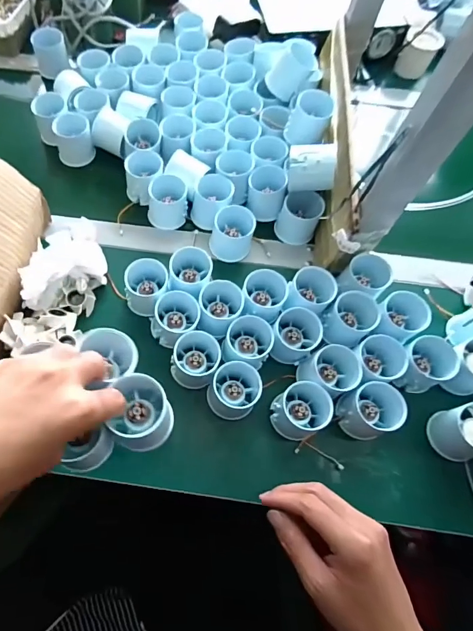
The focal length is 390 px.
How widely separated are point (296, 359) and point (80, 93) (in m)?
0.51

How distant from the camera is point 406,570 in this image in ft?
3.03

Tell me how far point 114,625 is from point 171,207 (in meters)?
0.54

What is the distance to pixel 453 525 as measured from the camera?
17.69 inches

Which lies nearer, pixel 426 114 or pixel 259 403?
pixel 426 114

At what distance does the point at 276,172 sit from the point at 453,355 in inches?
12.24

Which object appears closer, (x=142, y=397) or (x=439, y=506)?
(x=142, y=397)

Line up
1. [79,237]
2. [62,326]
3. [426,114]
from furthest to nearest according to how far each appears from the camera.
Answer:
[79,237]
[62,326]
[426,114]

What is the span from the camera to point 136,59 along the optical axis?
25.48 inches

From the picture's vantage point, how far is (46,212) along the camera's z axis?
0.51 metres

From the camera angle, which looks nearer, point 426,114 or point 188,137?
point 426,114

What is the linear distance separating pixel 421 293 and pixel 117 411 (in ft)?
1.44

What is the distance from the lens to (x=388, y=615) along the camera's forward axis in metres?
0.31

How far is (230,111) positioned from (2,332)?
455 millimetres

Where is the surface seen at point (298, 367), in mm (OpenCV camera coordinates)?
(67, 64, 489)

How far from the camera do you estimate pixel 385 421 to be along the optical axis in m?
0.47

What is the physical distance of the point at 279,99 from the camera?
0.64 meters

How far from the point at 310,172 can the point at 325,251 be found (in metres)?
0.10

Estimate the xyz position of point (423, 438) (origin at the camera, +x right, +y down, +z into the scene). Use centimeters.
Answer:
(20.6, 14.4, 49.3)

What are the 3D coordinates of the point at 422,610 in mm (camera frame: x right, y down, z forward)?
(379, 628, 889)

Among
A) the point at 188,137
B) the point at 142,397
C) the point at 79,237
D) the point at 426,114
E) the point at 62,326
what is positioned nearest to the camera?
the point at 142,397

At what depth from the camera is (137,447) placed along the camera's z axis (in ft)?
1.06

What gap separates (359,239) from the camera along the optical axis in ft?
1.57
